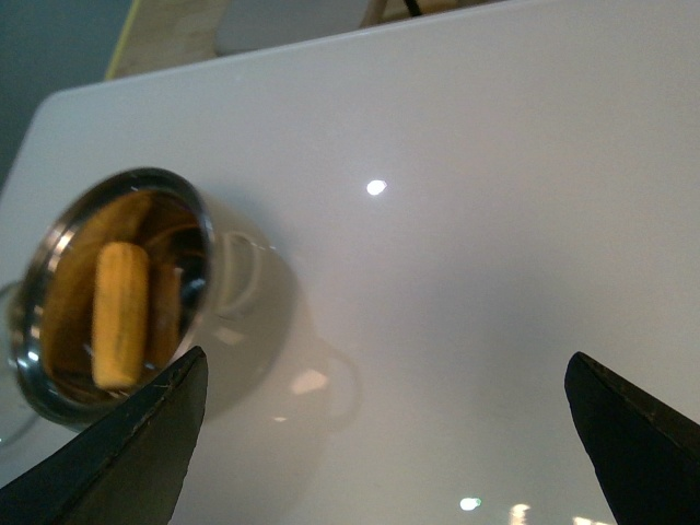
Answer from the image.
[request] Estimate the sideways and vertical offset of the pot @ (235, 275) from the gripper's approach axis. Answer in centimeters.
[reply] left: 10.4 centimeters / down: 11.7 centimeters
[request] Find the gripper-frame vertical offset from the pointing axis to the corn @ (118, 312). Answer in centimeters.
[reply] down: 18.2 centimeters
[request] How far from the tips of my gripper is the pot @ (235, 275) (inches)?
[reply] 11.1 inches
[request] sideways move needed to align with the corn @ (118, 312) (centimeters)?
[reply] left: 23.8 centimeters
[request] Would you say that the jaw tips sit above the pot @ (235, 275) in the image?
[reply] no
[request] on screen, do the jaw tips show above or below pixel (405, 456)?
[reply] above
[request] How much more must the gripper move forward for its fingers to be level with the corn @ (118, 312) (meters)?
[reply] 0.271 meters
